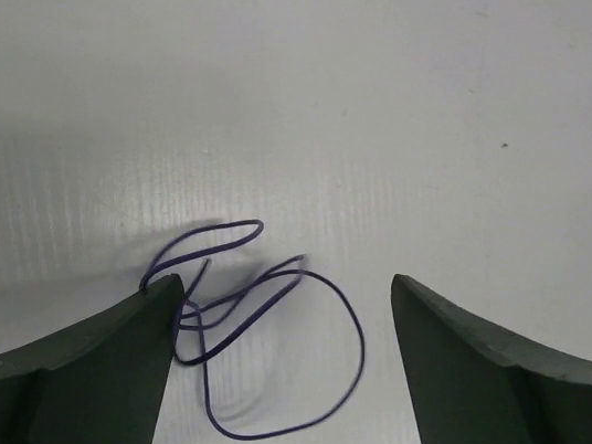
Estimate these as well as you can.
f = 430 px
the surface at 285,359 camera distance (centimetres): 19
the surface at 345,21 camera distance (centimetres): 21
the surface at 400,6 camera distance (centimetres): 23
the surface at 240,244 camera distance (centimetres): 19
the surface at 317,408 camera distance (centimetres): 20
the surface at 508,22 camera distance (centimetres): 27
